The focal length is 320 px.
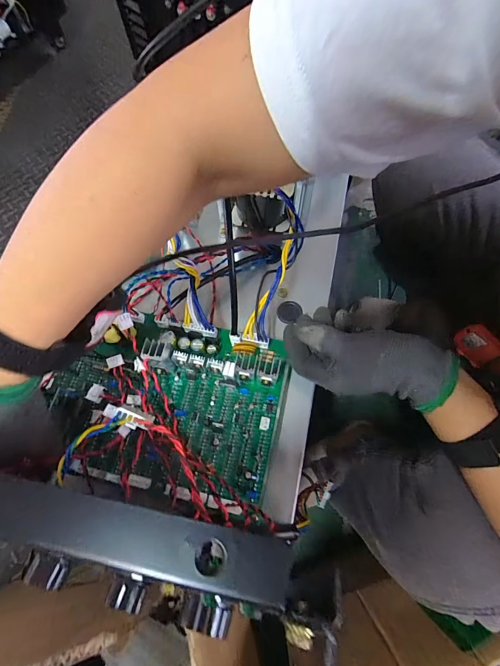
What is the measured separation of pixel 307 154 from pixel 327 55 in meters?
0.036

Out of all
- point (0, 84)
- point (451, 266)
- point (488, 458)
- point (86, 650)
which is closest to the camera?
point (86, 650)

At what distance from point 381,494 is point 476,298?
0.969 ft

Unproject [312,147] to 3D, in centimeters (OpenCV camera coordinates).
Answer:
(2.9, -8.6, 14.9)

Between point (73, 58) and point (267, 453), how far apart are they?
1.685 m

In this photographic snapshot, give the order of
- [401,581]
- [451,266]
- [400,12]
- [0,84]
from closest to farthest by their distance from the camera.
[400,12]
[401,581]
[451,266]
[0,84]

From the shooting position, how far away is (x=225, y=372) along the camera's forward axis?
12.57 inches

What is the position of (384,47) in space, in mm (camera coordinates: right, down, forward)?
(50, -105, 119)

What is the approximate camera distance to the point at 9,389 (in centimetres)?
19.4

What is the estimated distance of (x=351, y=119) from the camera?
5.41 inches

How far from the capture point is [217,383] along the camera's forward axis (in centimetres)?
33.0

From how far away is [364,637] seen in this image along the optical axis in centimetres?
33.6

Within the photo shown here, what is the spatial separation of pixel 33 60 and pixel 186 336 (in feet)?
4.906

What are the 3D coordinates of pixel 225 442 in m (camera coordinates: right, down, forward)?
(-0.024, 0.105, 0.310)

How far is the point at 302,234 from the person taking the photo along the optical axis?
249 mm

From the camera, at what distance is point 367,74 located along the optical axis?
0.125 m

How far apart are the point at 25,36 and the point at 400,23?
162.2 cm

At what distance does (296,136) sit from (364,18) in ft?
0.142

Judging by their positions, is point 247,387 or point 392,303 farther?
point 392,303

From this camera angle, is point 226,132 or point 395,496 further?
point 395,496

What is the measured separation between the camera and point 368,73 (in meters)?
0.124

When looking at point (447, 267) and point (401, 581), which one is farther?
point (447, 267)

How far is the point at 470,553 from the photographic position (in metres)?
0.260
